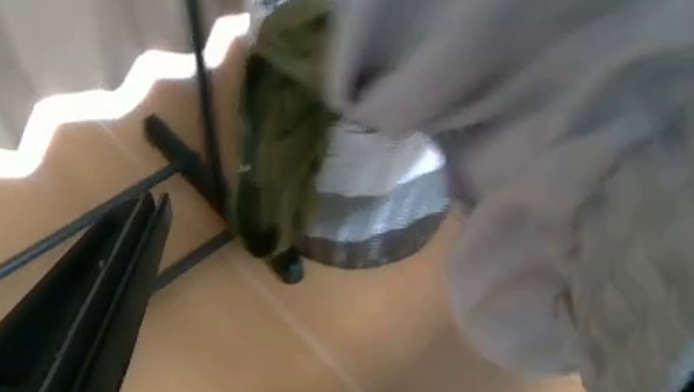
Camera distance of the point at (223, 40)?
~110.5 centimetres.
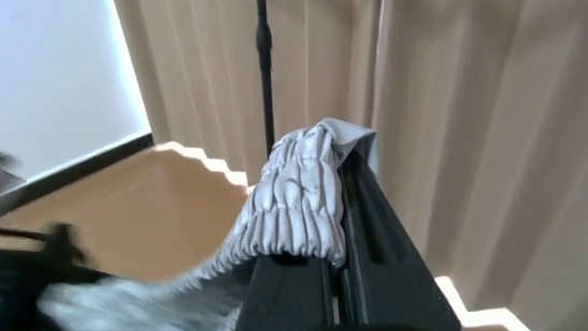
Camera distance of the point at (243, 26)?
~99.8 centimetres.
